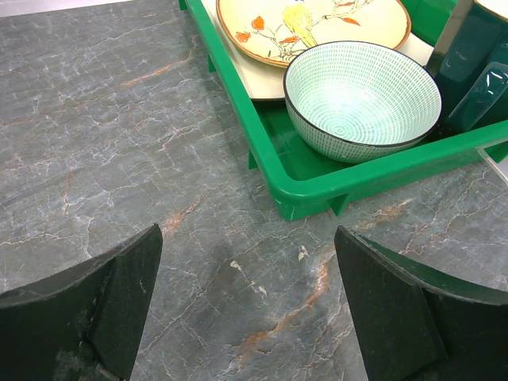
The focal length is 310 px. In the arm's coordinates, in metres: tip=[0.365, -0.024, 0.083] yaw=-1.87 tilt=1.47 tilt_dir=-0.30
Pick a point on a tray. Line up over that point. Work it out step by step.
Tray: pixel (317, 179)
Where the gripper would land: (248, 282)
Error right in the image ≈ 0.039 m
Error up in the image ≈ 0.038 m
Image right, in the arm's axes = (cos(yaw), sin(yaw)) = (cos(-1.87), sin(-1.87)) = (-0.295, -0.956)
Image up, in the arm's axes = (-sin(yaw), cos(yaw)) = (0.956, -0.295)
Move = error right · image right + error up · image up = 0.039 · (-0.295, -0.956) + 0.038 · (0.956, -0.295) = (0.025, -0.048) m
New position = tip + move = (0.365, -0.024) + (0.025, -0.048) = (0.390, -0.072) m
Distance to move = √(0.025² + (-0.048)²) = 0.054 m
Lined up before the move (within 0.02 m)? 0.054 ≥ 0.02, so no
